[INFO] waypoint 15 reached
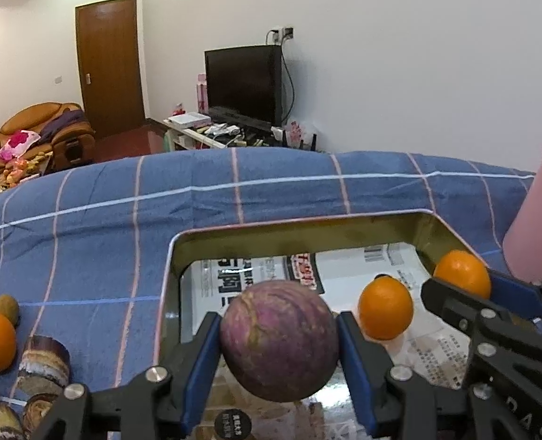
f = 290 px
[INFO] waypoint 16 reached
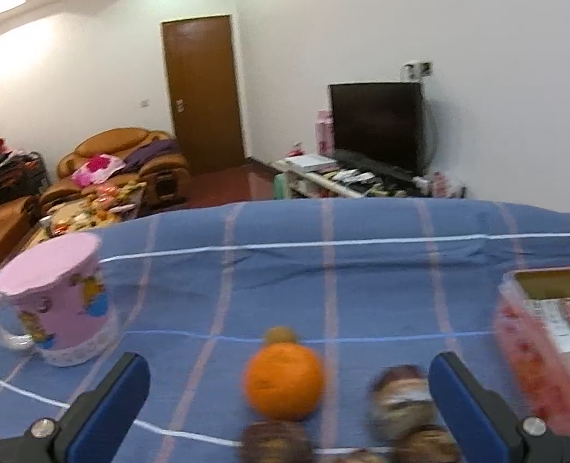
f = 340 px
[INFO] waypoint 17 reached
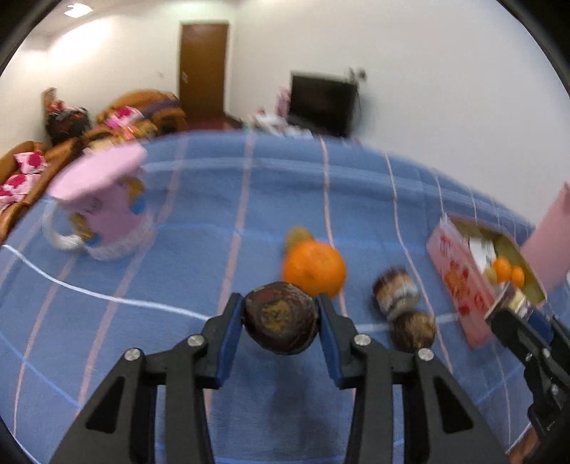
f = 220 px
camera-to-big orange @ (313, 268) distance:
14 centimeters
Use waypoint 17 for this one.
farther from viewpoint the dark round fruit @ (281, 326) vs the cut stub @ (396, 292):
The cut stub
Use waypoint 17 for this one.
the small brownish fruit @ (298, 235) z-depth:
18 centimeters
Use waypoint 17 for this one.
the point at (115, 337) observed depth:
11 centimeters
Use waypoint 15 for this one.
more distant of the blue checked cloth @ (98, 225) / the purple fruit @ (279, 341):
The blue checked cloth
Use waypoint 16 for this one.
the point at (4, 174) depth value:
274 centimeters
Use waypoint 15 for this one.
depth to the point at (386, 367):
7 centimeters
